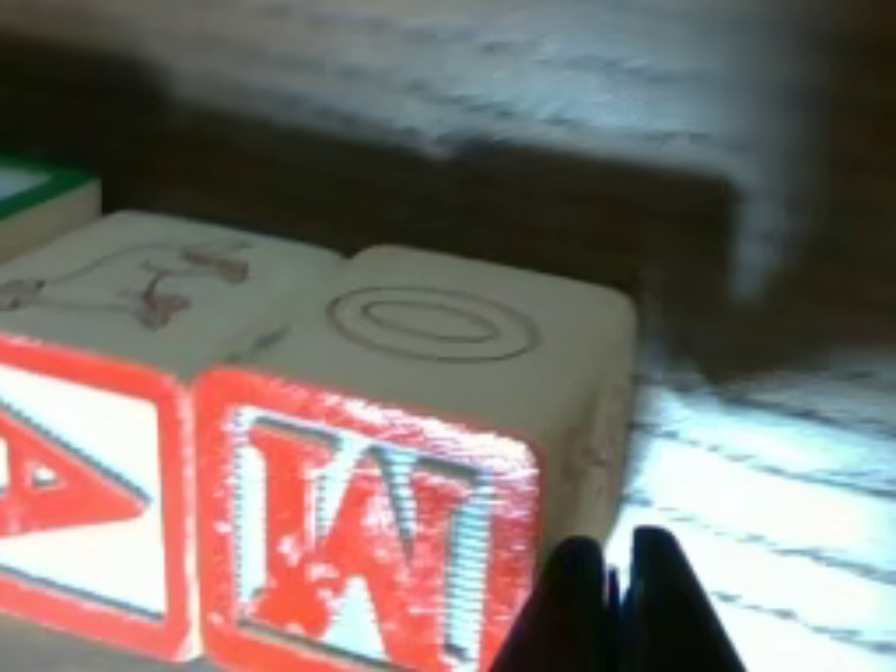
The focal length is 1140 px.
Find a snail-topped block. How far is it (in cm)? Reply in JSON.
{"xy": [57, 351], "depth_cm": 9.4}
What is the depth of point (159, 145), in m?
0.122
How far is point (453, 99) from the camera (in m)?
0.111
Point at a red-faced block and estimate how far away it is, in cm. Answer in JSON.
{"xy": [414, 421], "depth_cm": 8.6}
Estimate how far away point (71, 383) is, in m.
0.094
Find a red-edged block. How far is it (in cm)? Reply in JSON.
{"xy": [369, 498], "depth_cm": 8.9}
